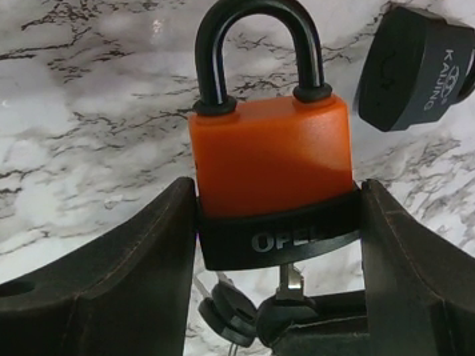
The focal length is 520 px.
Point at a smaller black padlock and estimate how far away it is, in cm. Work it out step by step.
Location: (424, 66)
Edges: (403, 128), (442, 17)
Size in the image = sqrt((442 - 403)^2 + (128 - 17)^2) = 118 px
Physical size ≈ 5.4 cm
Depth = focal length * physical size / size in the image = 520 * 5.4 / 118 = 23.8 cm
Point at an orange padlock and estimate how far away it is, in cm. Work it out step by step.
Location: (270, 155)
Edges: (196, 110), (332, 91)
Size in the image = sqrt((332 - 196)^2 + (110 - 91)^2) = 137 px
Physical size ≈ 3.5 cm
Depth = focal length * physical size / size in the image = 520 * 3.5 / 137 = 13.3 cm
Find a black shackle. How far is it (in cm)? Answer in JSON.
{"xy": [247, 2], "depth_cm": 11.9}
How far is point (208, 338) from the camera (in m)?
0.279
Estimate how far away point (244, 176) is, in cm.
13.3
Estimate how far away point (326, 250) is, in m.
0.143
